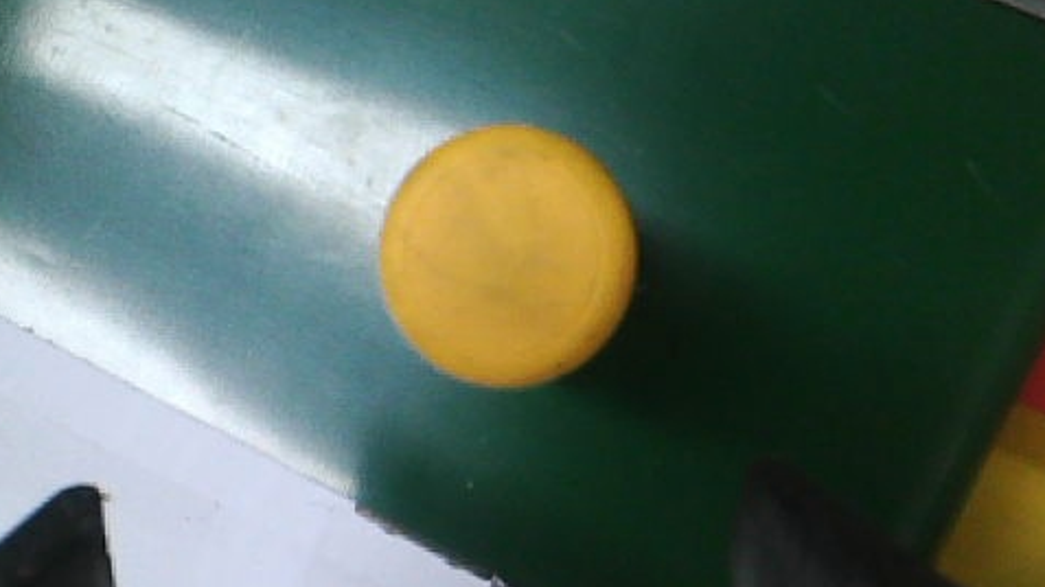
> 0.08 metres wide hole, the yellow button pass or not
Yes.
